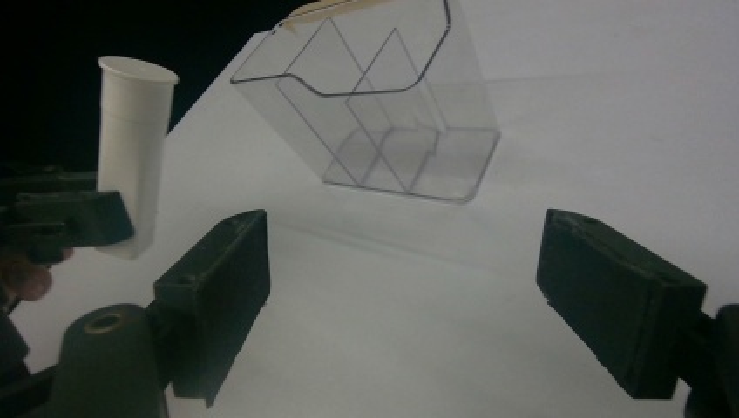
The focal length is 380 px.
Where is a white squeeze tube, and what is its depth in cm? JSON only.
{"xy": [140, 82], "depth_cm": 14.7}
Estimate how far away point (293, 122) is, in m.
0.23
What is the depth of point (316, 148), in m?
0.25
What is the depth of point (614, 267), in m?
0.07
